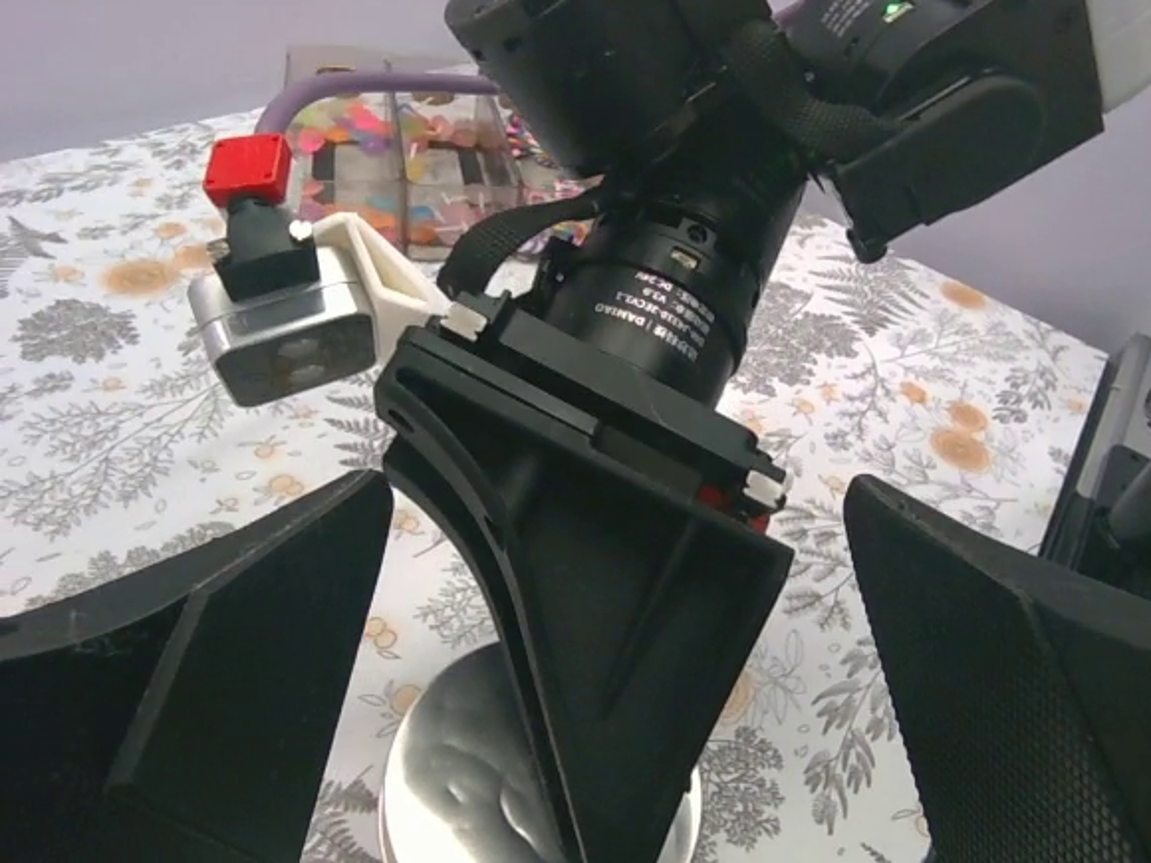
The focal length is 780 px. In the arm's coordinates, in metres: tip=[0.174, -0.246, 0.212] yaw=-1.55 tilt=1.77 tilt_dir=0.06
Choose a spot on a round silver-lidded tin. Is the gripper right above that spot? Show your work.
Round silver-lidded tin: at (461, 802)
Going straight down, the gripper lands at: (578, 609)
Offset right in the picture ≈ -0.018 m
Offset up in the picture ≈ -0.018 m
Picture right, in the arm's axes = (cos(yaw), sin(yaw)) = (cos(-1.55), sin(-1.55)) = (0.021, -1.000)
Picture up, in the arm's axes = (-sin(yaw), cos(yaw)) = (1.000, 0.021)
Move = offset right · picture right + offset up · picture up = -0.018 · (0.021, -1.000) + (-0.018) · (1.000, 0.021) = (-0.018, 0.018) m
New position = tip + move = (0.174, -0.246) + (-0.018, 0.018) = (0.156, -0.228) m
Distance to move = √((-0.018)² + 0.018²) = 0.025 m
Lined up (within 0.02 m)? 0.025 ≥ 0.02, so no
